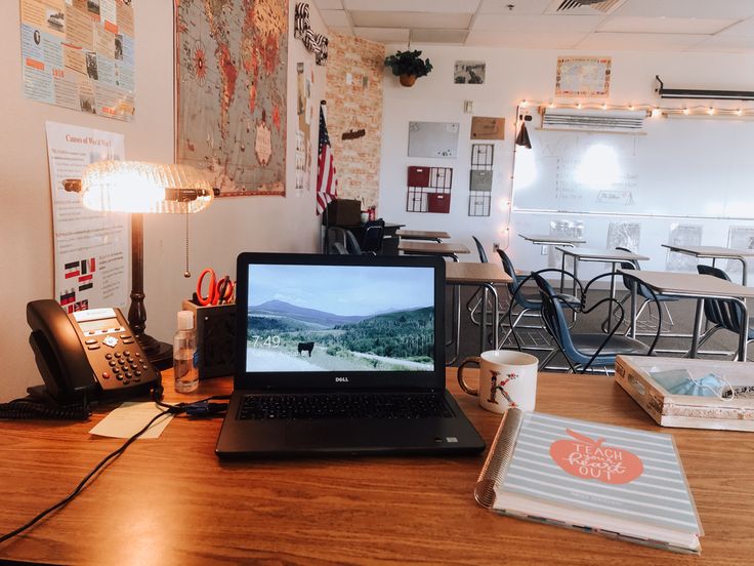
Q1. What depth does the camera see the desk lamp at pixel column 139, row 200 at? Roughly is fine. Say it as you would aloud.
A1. one hundred twenty-six centimetres

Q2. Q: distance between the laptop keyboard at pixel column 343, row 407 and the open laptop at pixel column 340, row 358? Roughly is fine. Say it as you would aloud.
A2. nine centimetres

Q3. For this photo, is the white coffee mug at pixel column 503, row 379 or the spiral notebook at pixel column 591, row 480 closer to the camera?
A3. the spiral notebook

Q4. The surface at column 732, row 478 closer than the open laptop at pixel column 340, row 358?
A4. yes

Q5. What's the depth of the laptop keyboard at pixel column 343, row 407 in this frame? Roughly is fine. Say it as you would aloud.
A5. one hundred fourteen centimetres

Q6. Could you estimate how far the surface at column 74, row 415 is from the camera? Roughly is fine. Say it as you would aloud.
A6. one hundred ten centimetres

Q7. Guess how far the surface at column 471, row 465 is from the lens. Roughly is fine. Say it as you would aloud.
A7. one hundred one centimetres

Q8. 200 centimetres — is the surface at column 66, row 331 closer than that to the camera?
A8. yes

